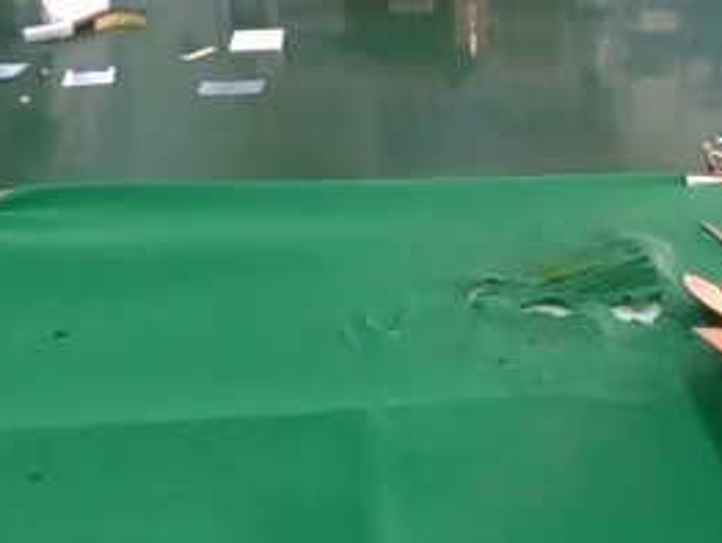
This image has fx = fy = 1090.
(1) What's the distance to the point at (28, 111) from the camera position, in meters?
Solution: around 3.147 meters
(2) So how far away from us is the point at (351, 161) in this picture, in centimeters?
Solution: around 277.8 centimeters
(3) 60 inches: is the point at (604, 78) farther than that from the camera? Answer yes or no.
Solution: yes
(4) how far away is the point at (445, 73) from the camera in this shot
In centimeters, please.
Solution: around 329.6 centimeters
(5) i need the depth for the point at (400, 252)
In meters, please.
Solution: around 0.699 meters
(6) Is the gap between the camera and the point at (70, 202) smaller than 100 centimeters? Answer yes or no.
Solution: yes
